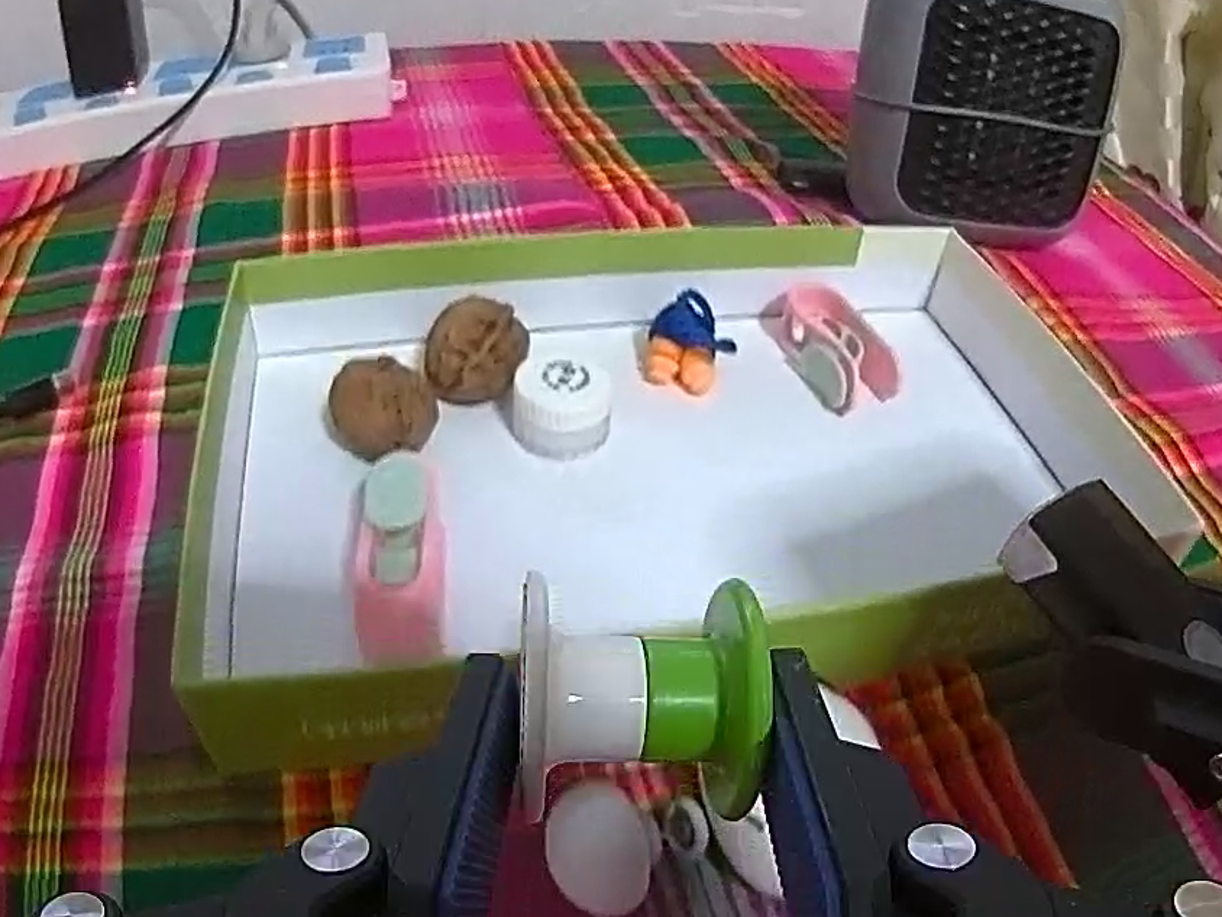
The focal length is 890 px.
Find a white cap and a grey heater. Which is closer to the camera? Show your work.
White cap: at (556, 390), depth ≈ 23.5 cm
Grey heater: at (991, 49), depth ≈ 30.1 cm
Compare the depths: 23.5 < 30.1
Closer: white cap
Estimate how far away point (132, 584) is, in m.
0.196
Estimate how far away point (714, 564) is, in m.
0.222
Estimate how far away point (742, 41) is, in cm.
61.6
